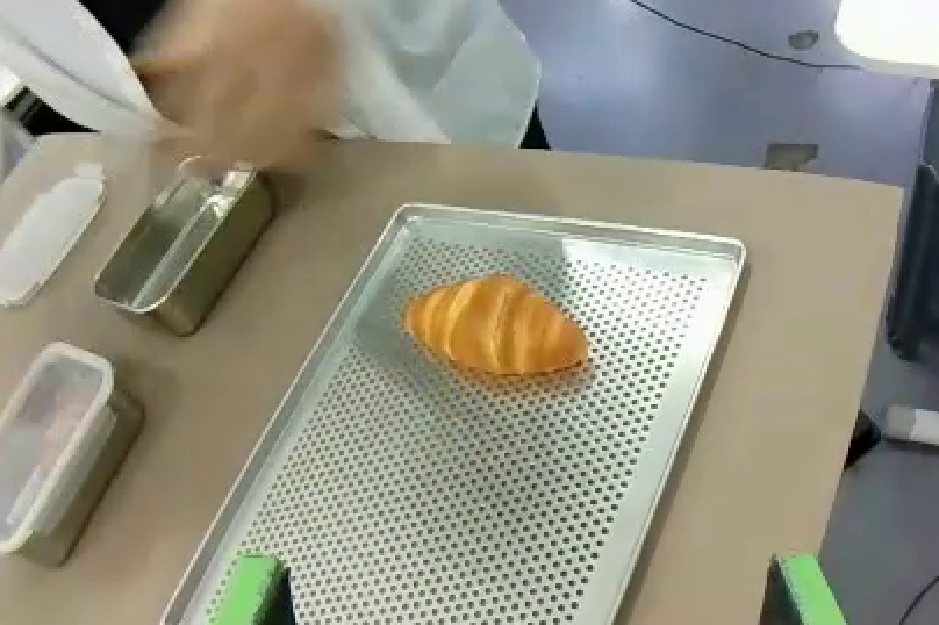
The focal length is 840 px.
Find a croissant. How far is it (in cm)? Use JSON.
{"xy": [496, 328], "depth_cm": 56.3}
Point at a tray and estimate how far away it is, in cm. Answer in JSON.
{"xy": [459, 572], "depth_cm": 51.5}
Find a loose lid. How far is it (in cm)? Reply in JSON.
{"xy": [45, 235], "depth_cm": 92.8}
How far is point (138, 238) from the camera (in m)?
0.779
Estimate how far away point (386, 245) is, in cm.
70.0
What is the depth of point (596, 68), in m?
2.172
